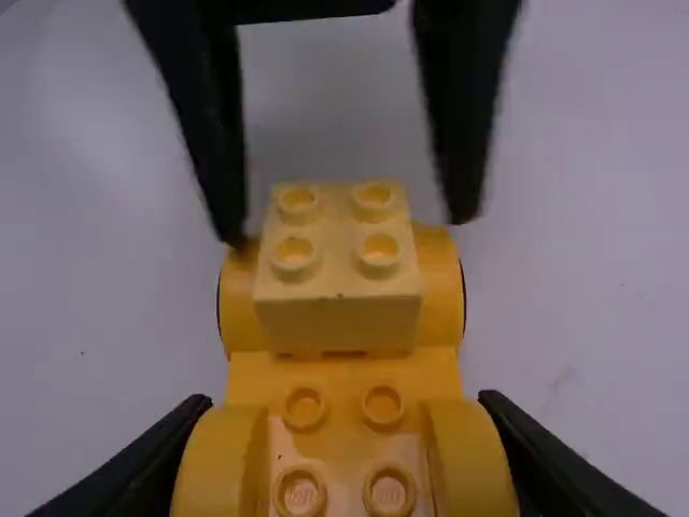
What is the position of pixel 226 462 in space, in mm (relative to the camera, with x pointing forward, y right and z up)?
(71, -20, -34)

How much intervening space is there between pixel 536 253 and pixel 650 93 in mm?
129

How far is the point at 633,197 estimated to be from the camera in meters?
0.15

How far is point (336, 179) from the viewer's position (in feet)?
0.54

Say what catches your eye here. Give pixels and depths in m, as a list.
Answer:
- pale brick (339, 312): 0.081 m

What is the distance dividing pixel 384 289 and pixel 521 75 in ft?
0.61

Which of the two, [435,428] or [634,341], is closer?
[435,428]

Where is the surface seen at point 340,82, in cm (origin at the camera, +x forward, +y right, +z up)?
(21.4, -0.3, 9.2)

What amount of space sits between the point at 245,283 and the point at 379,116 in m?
0.13

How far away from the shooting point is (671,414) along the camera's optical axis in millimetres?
104

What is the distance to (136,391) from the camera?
112 mm

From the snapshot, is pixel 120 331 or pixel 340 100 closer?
pixel 120 331

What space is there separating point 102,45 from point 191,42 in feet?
0.76

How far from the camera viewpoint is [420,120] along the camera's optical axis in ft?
0.62

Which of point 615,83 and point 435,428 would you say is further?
point 615,83

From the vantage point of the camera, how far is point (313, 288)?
0.08 metres

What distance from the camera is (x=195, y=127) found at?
83 mm

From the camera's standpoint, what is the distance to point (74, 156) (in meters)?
0.18
